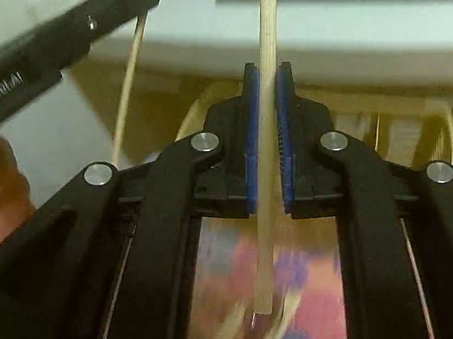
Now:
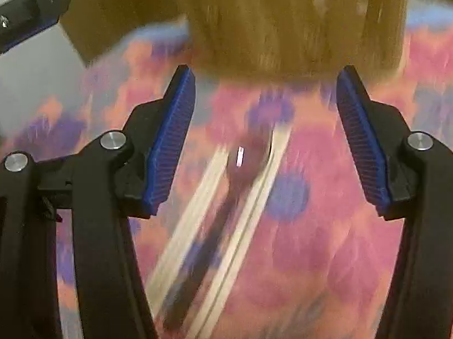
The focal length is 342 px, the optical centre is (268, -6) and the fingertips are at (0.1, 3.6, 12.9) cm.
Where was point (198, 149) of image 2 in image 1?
[220, 297]
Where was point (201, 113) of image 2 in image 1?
[223, 267]
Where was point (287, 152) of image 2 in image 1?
[297, 312]
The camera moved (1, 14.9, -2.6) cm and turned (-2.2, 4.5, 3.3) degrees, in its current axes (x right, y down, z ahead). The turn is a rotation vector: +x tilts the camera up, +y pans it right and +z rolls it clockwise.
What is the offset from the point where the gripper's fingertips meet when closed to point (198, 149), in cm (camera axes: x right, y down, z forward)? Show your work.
Same point in image 1: (220, 297)
Lens distortion: too large to triangulate
Estimated depth ≈ 24.9 cm
Right of the camera ≈ -5.6 cm
Down from the camera ≈ 12.4 cm
From the fingertips = (right, down, depth) - fingertips = (-5.6, 12.4, 24.9) - (0.1, 3.6, 12.9) = (-5.7, 8.8, 12.0) cm
Is that point where the fingertips would close? no
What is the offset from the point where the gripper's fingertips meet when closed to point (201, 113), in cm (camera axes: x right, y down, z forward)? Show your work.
Same point in image 1: (223, 267)
Lens distortion: too large to triangulate
Estimated depth ≈ 28.1 cm
Right of the camera ≈ -5.9 cm
Down from the camera ≈ 10.5 cm
From the fingertips = (right, down, depth) - fingertips = (-5.9, 10.5, 28.1) - (0.1, 3.6, 12.9) = (-6.0, 6.9, 15.2) cm
Is that point where the fingertips would close? no
